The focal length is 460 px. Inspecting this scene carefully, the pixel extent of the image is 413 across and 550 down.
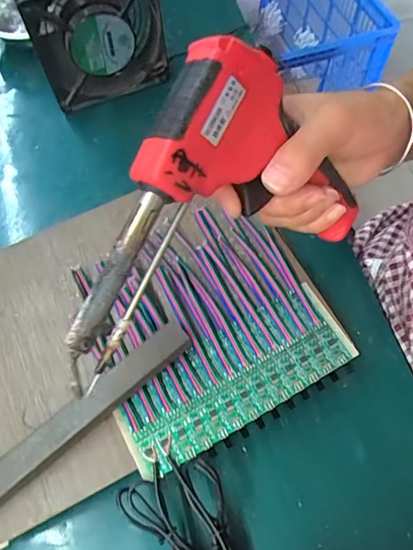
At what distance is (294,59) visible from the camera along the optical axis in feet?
3.080

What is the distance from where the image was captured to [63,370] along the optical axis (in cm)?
32.8

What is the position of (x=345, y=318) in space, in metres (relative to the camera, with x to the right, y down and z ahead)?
(0.112, 0.035, 0.367)

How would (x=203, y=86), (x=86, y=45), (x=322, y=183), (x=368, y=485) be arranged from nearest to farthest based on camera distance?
(x=203, y=86)
(x=322, y=183)
(x=368, y=485)
(x=86, y=45)

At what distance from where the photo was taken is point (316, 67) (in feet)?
3.205

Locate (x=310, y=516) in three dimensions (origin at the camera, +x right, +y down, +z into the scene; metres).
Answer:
(0.070, 0.162, 0.308)

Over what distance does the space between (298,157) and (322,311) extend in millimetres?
134

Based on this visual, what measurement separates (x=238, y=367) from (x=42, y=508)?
0.499 feet

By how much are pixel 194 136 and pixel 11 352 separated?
0.707 feet

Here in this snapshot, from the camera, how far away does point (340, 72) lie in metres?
1.022

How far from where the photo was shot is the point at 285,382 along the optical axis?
0.315m

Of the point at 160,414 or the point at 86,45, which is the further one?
the point at 86,45

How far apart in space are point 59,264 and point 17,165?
14.6cm

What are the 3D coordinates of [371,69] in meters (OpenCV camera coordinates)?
(0.382, -0.474, 1.051)

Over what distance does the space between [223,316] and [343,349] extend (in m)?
0.087

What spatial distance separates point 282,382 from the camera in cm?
31.5

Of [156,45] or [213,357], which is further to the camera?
[156,45]

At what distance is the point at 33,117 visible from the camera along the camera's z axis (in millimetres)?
484

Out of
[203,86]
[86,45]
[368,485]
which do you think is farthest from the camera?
[86,45]

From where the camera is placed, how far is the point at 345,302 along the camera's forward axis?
37.5 centimetres

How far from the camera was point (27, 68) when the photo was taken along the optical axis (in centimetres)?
50.3

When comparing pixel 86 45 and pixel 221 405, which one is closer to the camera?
pixel 221 405

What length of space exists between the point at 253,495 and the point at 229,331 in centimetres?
11.3
